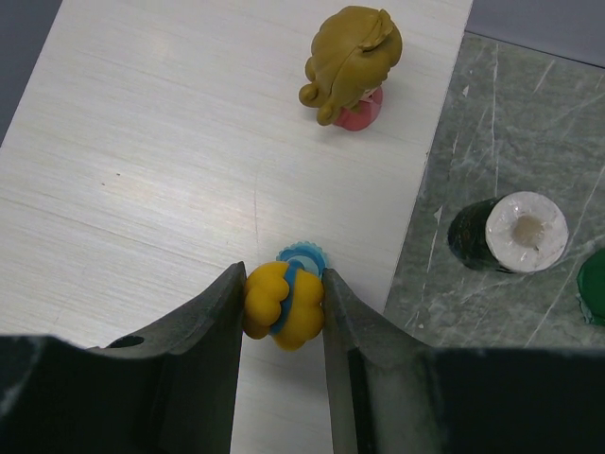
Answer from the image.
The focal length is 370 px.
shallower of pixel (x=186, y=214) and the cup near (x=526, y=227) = pixel (x=186, y=214)
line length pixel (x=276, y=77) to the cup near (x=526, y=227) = 383 millimeters
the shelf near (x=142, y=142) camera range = 179 millimeters
